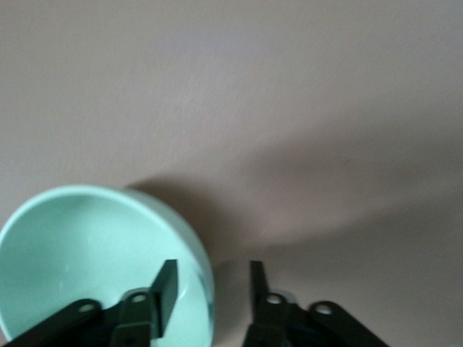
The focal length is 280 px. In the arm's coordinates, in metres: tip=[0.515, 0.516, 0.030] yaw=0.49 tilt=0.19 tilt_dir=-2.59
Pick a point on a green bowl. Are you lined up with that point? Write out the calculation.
Green bowl: at (77, 242)
Going straight down, the gripper lands at: (214, 276)
Error right in the image ≈ -0.101 m
Error up in the image ≈ 0.010 m
Image right, in the arm's axes = (cos(yaw), sin(yaw)) = (cos(0.49), sin(0.49)) = (0.882, 0.471)
Image up, in the arm's axes = (-sin(yaw), cos(yaw)) = (-0.471, 0.882)
Move = error right × image right + error up × image up = -0.101 × (0.882, 0.471) + 0.010 × (-0.471, 0.882) = (-0.094, -0.039) m
Goal = tip + move = (0.515, 0.516) + (-0.094, -0.039) = (0.421, 0.477) m
Distance to move = √((-0.094)² + (-0.039)²) = 0.102 m
Lined up (within 0.02 m)? 0.102 ≥ 0.02, so no
